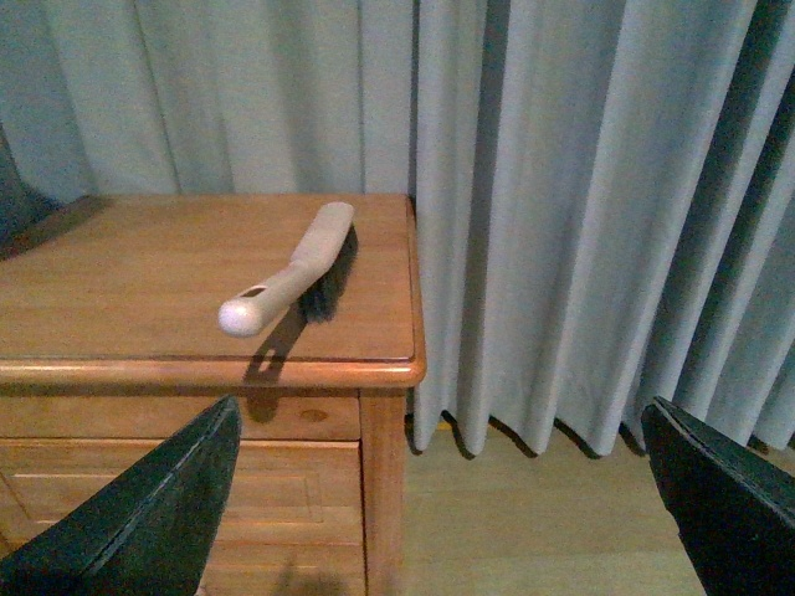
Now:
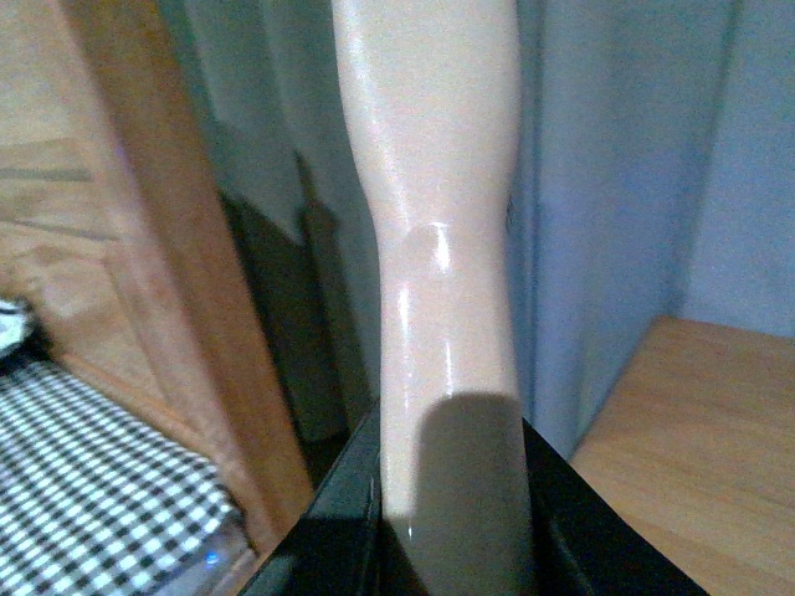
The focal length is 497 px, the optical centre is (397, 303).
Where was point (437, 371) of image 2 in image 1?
moved
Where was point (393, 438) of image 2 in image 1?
moved
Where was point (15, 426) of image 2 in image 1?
out of view
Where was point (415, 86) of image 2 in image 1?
out of view
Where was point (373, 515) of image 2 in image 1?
on the gripper
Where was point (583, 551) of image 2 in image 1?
on the gripper
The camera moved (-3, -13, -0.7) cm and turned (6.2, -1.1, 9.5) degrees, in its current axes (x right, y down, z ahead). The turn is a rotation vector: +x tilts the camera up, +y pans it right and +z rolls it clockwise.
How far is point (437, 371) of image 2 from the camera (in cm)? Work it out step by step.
Match in image 1: it moved, so can't triangulate
Depth ≈ 7.6 cm
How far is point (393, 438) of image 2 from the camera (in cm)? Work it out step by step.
Match in image 1: it moved, so can't triangulate
Depth ≈ 7.6 cm
